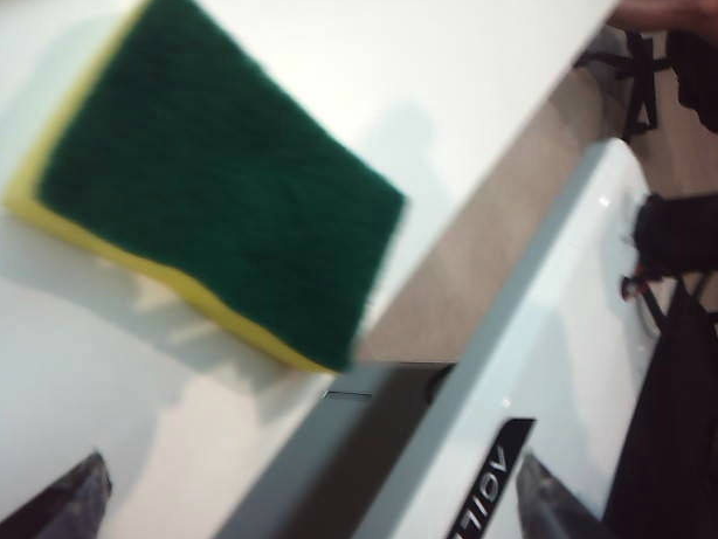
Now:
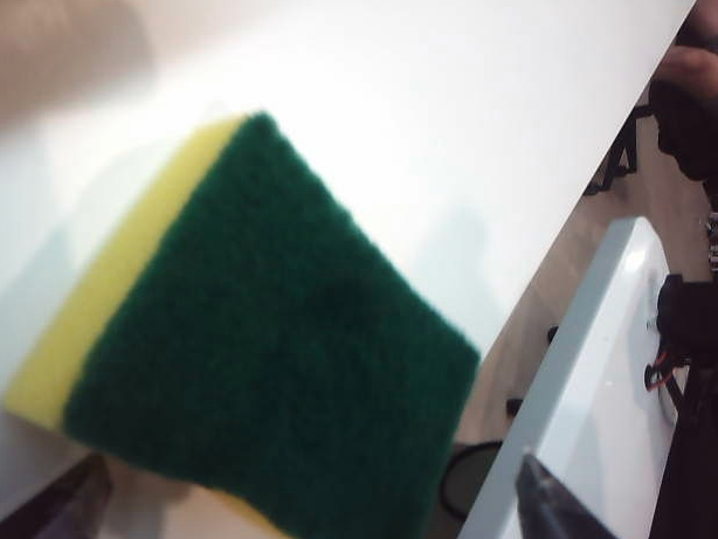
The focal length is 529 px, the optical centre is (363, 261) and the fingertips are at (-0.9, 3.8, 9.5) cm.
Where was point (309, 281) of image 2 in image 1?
[232, 120]
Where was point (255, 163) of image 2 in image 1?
[172, 19]
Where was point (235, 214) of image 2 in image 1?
[159, 57]
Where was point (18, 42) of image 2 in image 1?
out of view
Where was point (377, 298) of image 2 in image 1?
[300, 143]
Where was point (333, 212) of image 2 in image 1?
[246, 64]
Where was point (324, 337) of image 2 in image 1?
[253, 169]
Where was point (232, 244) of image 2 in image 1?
[158, 81]
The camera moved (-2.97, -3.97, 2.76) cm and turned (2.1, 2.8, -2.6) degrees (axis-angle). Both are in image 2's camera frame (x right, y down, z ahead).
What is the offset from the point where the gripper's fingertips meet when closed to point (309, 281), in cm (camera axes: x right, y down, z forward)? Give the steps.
In image 1: (232, 120)
Lens distortion: small
With the camera's turn undone = (232, 120) rotated by (-2.1, -2.8, 2.6) degrees = (212, 132)
Disparity in y = 132 - 281 = -149 px
Pixels from centre = 132 - 261 = -129 px
Depth = (focal length * move down - pixels from centre * move ahead) / disparity = (529 * (-3.97) - (-129) * 2.76) / (-149) = (-2100.13 - (-356.04)) / (-149) = -1744.09 / (-149) = 11.7 cm
Right of the camera = (x - centre x) * depth / focal length = (309 - 363) * 11.7 / 529 = -1.2 cm
Down from the camera = (y - centre y) * depth / focal length = (281 - 261) * 11.7 / 529 = 0.4 cm
From the fingertips = (right, down, depth) - fingertips = (-1.2, 0.4, 11.7) - (-0.9, 3.8, 9.5) = (-0.3, -3.4, 2.2) cm
Is that point where the fingertips would close? no
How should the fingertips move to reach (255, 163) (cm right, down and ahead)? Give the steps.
In image 1: (172, 19)
Lens distortion: small
With the camera's turn undone = (172, 19) rotated by (-2.1, -2.8, 2.6) degrees = (157, 29)
Disparity in y = 29 - 163 = -134 px
Pixels from centre = 29 - 261 = -232 px
Depth = (focal length * move down - pixels from centre * move ahead) / disparity = (529 * (-3.97) - (-232) * 2.76) / (-134) = (-2100.13 - (-640.32)) / (-134) = -1459.81 / (-134) = 10.9 cm
Right of the camera = (x - centre x) * depth / focal length = (255 - 363) * 10.9 / 529 = -2.2 cm
Down from the camera = (y - centre y) * depth / focal length = (163 - 261) * 10.9 / 529 = -2.0 cm
From the fingertips = (right, down, depth) - fingertips = (-2.2, -2.0, 10.9) - (-0.9, 3.8, 9.5) = (-1.3, -5.8, 1.4) cm
Is that point where the fingertips would close? no
